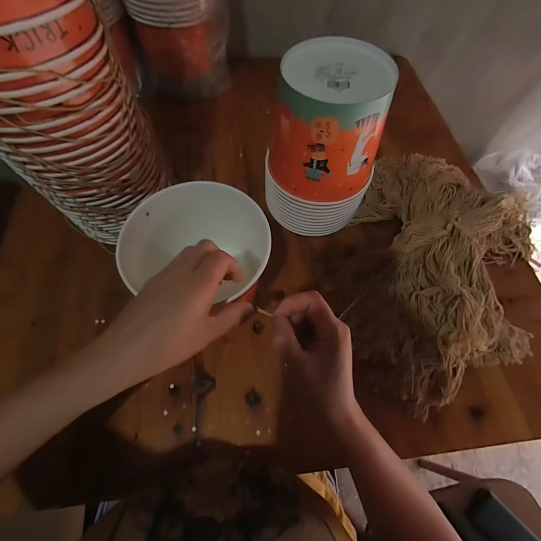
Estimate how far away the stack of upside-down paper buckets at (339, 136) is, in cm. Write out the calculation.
Opposite edges: (350, 37), (298, 234)
Real span ≈ 28.9 cm
Apparent span = √((350 - 298)² + (234 - 37)²) = 204 px
Focal length ≈ 270 px
Depth = focal length · real span / apparent span = 270 · 28.9 / 204 = 38.2 cm
